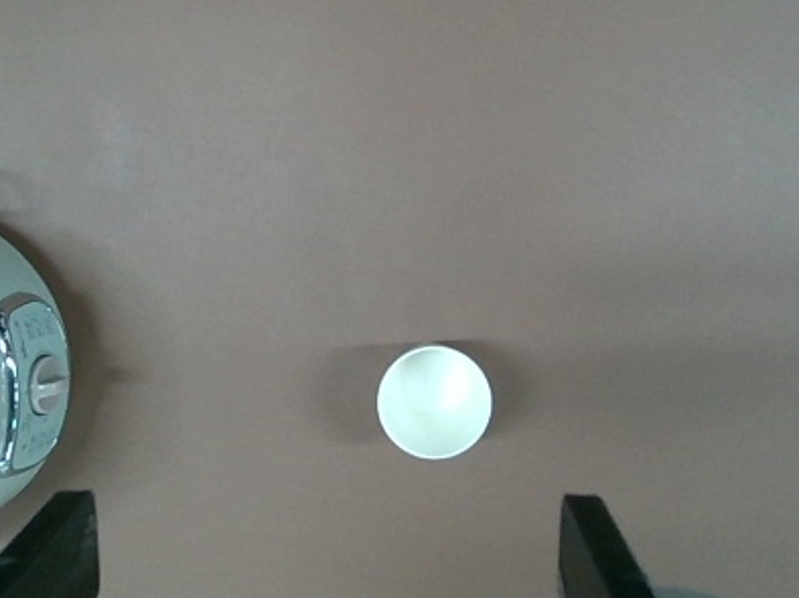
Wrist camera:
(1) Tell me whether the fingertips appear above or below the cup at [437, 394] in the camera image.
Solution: Below.
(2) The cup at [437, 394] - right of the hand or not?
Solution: Yes.
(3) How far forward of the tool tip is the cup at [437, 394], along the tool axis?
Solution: Around 37.7 centimeters.
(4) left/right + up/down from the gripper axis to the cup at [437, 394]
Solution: 5.1 centimeters to the right, 7.8 centimeters down.
